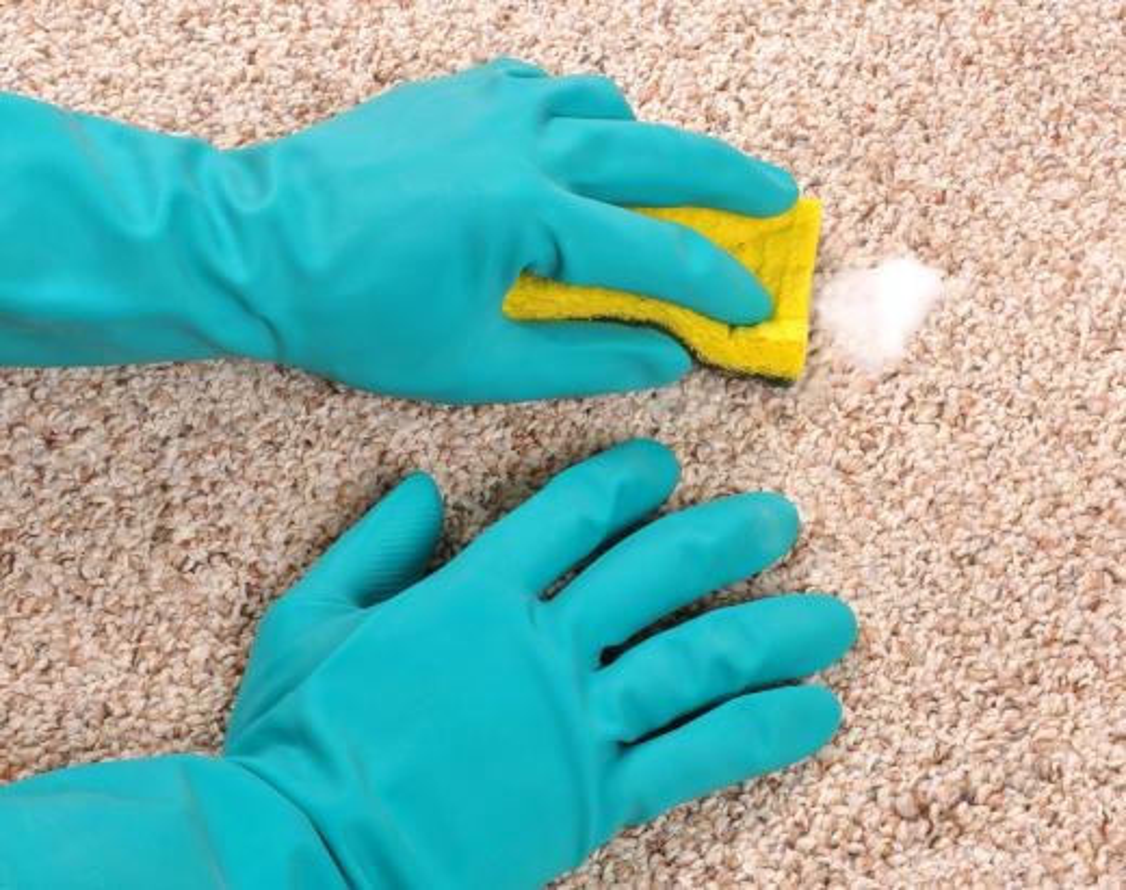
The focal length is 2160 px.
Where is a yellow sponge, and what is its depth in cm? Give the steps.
Position in the image: (691, 328)
Opposite edges: (505, 310), (810, 284)
Apparent size = sqrt((810 - 505)^2 + (310 - 284)^2) = 306 px
Actual size ≈ 9.8 cm
Distance from the camera = focal length * actual size / apparent size = 2160 * 9.8 / 306 = 69.2 cm
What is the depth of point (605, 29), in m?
0.72
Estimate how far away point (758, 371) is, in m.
0.70
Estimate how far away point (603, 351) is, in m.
0.68
